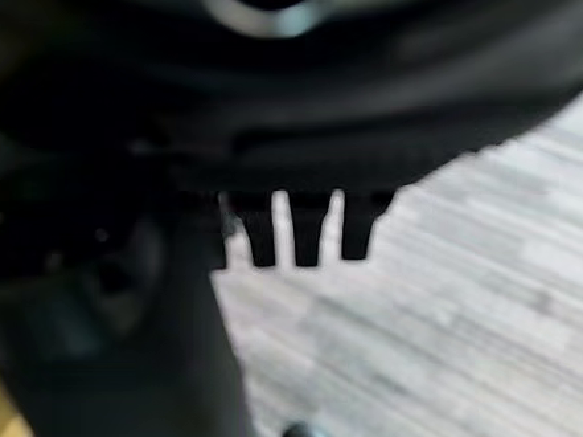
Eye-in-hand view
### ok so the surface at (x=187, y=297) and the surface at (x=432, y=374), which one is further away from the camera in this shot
the surface at (x=432, y=374)

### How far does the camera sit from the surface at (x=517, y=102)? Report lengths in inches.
~2.0 inches

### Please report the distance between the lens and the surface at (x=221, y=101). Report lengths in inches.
~1.9 inches

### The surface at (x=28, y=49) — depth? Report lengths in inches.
~1.8 inches

